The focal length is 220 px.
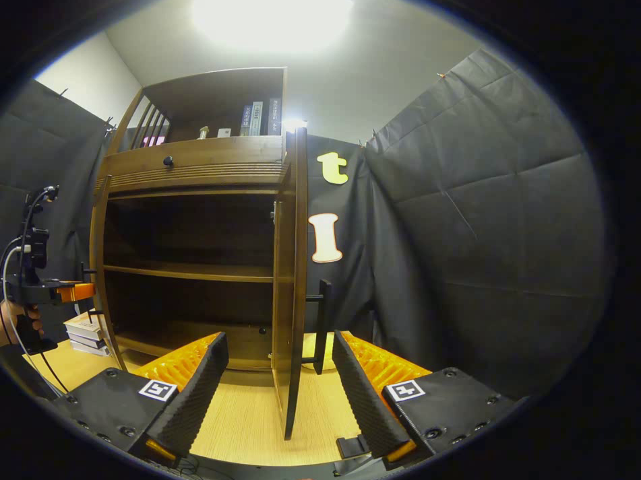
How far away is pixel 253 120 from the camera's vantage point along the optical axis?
59.3 centimetres

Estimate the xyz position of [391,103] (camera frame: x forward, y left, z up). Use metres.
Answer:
(1.658, -0.784, 1.513)

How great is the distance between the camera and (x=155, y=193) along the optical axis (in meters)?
0.399

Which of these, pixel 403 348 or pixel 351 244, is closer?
pixel 403 348

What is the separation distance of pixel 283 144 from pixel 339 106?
4.989 feet

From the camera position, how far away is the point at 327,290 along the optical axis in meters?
0.233

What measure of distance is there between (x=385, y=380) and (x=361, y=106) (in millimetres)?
2111

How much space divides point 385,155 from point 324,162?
1.321 ft

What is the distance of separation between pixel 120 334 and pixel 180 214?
0.592 metres

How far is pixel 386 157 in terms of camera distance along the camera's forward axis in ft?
3.800

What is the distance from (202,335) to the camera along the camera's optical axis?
613 millimetres

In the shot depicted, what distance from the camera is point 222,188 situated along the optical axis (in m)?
0.440

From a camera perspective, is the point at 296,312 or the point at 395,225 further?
the point at 395,225

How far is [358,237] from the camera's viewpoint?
1.282m

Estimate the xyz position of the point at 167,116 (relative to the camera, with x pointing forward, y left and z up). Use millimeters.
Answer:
(667, 677, 681)

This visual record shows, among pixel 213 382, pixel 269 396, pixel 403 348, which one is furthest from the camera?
pixel 403 348

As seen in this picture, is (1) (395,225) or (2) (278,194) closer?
(2) (278,194)

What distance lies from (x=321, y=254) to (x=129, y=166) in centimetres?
101.3

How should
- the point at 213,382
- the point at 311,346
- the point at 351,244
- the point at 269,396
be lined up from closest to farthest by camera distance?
the point at 213,382 → the point at 269,396 → the point at 311,346 → the point at 351,244

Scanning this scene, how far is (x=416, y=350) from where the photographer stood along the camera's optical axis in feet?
2.612

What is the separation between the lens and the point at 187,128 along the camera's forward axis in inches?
29.33

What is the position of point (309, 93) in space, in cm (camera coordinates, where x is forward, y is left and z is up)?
(149.8, 2.7, 145.4)

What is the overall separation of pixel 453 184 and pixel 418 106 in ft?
1.789
